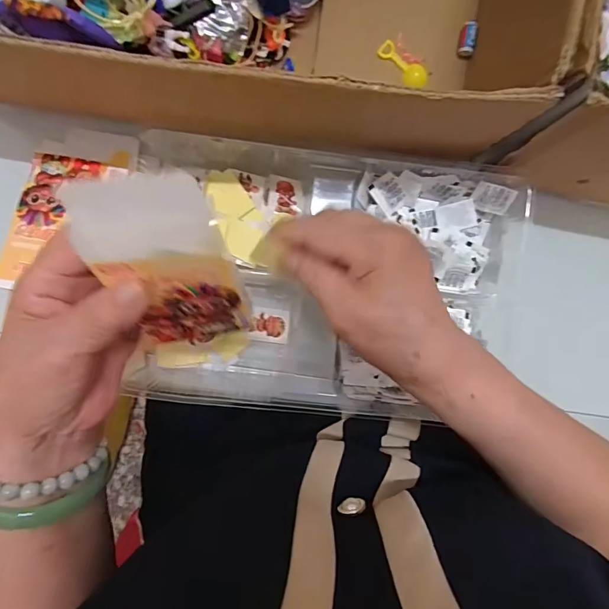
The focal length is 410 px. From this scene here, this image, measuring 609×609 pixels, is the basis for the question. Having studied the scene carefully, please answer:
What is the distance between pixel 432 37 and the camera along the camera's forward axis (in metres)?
0.347

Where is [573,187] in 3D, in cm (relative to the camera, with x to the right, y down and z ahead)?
(21.4, -9.3, 32.7)

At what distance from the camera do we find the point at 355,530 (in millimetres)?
228

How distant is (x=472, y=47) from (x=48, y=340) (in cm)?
37.7

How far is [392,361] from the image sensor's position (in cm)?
21.8

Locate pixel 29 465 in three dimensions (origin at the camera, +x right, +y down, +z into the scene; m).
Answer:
(-0.150, 0.088, 0.224)

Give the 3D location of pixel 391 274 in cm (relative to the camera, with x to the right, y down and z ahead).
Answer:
(4.5, -1.5, 21.1)

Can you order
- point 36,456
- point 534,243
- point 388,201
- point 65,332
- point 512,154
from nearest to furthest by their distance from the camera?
point 65,332, point 36,456, point 512,154, point 388,201, point 534,243

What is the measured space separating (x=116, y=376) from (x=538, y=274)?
1020mm

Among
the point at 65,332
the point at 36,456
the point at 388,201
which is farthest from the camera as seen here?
the point at 388,201

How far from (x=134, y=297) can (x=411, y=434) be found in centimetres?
24.8

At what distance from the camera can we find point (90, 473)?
253mm

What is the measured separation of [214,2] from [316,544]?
34.8 centimetres

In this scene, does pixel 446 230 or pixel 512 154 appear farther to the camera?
pixel 446 230

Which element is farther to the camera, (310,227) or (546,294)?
(546,294)

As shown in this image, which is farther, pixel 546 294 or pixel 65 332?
pixel 546 294

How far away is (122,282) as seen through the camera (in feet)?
0.656

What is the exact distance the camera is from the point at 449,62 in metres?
0.352

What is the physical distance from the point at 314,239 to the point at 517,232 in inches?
36.47

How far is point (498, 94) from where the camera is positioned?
22.4 cm

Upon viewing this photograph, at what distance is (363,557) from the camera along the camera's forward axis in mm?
207

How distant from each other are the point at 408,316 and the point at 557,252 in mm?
901

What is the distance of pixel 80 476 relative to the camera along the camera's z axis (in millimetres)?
248
